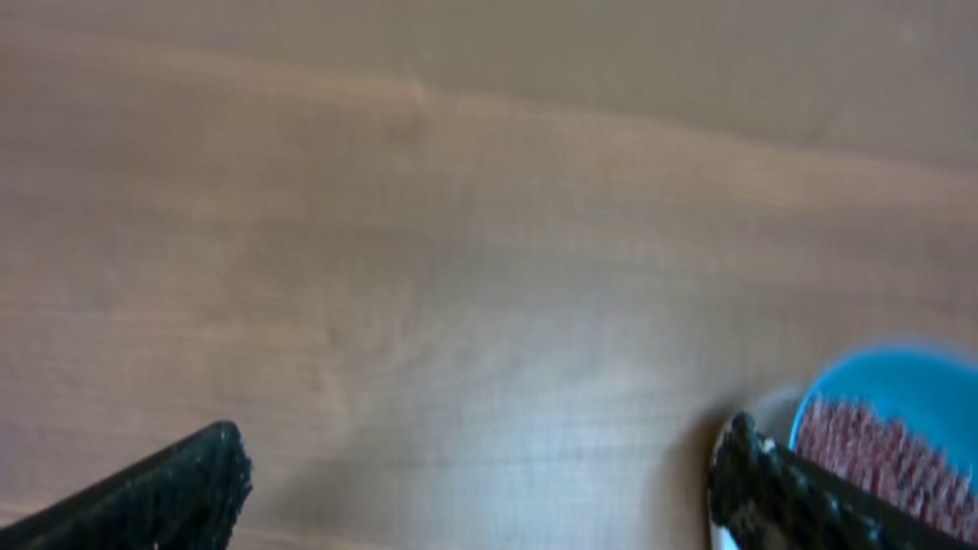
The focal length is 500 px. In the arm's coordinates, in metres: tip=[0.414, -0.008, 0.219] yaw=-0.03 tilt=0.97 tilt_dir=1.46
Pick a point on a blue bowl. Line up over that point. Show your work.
Blue bowl: pixel (914, 381)
Going straight down, the gripper lands at: (444, 518)
Error right in the picture ≈ 0.256 m
Error up in the picture ≈ 0.067 m
Picture right, in the arm's axes = (cos(yaw), sin(yaw)) = (cos(-0.03), sin(-0.03)) = (1.000, -0.030)
Picture up, in the arm's axes = (-sin(yaw), cos(yaw)) = (0.030, 1.000)
Move = error right × picture right + error up × picture up = 0.256 × (1.000, -0.030) + 0.067 × (0.030, 1.000) = (0.258, 0.059) m
Goal = tip + move = (0.414, -0.008) + (0.258, 0.059) = (0.672, 0.051) m
Length of the move = √(0.258² + 0.059²) = 0.265 m
Lined up before moving (within 0.02 m)? 0.265 ≥ 0.02, so no
